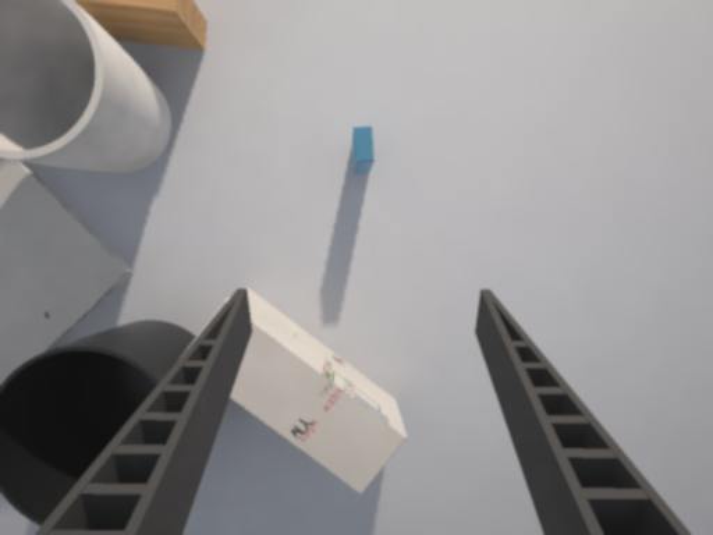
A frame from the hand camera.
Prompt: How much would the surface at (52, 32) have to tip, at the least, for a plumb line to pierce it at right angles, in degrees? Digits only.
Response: 86

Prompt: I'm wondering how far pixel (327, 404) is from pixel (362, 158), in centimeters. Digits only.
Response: 16.4

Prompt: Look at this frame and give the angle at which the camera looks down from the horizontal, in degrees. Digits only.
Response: 86

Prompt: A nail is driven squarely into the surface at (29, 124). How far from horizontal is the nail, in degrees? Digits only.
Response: 4

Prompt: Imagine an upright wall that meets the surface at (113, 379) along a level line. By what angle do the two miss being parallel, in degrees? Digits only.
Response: 90

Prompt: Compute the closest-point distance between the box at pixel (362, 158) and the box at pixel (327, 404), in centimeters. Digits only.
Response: 12.2

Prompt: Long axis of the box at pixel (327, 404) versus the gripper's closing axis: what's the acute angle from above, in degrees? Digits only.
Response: 38

